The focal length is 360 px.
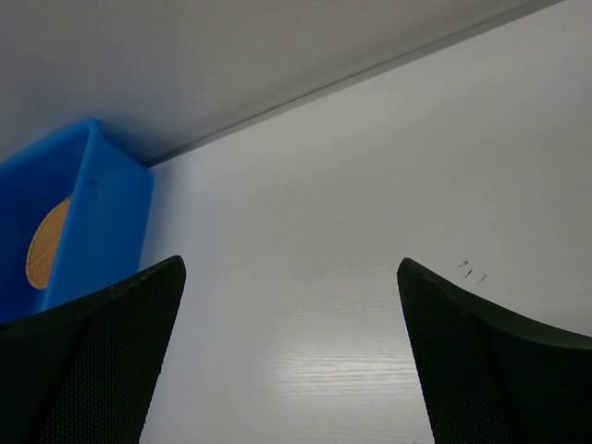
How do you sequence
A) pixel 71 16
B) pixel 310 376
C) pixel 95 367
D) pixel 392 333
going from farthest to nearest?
1. pixel 71 16
2. pixel 310 376
3. pixel 392 333
4. pixel 95 367

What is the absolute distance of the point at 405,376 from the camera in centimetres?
35.9

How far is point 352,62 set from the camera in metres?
0.522

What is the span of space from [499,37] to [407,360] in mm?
390

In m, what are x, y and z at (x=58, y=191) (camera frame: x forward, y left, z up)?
(0.789, 0.539, 0.062)

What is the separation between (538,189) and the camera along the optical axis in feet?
1.167

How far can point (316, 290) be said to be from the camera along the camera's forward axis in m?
0.441

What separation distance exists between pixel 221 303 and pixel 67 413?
443 millimetres

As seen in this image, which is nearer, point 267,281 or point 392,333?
point 392,333

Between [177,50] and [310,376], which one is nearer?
[310,376]

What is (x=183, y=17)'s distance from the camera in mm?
449

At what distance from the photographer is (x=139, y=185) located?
64.9 centimetres

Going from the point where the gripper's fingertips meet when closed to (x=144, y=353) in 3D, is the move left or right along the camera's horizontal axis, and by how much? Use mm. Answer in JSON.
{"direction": "left", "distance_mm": 44}

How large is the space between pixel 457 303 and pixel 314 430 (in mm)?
356

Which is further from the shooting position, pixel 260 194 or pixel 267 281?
pixel 260 194

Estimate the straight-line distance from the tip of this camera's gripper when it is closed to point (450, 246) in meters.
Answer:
0.281

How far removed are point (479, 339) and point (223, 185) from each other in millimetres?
545

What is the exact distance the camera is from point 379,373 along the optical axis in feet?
1.222

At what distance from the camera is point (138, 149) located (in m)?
0.710

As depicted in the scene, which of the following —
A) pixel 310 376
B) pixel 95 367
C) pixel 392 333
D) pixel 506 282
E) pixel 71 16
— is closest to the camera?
pixel 95 367

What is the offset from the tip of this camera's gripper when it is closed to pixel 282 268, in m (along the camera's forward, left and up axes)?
(0.328, 0.022, -0.046)

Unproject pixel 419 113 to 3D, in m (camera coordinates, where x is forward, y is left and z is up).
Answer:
(0.453, -0.144, 0.133)

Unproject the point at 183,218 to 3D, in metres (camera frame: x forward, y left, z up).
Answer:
(0.612, 0.203, 0.001)

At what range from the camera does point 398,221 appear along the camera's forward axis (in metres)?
0.419

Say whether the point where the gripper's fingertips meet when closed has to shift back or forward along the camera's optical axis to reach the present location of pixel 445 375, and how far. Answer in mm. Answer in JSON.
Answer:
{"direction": "back", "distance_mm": 50}

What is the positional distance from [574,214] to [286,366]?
33.9 centimetres

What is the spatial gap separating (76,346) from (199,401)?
0.453 m
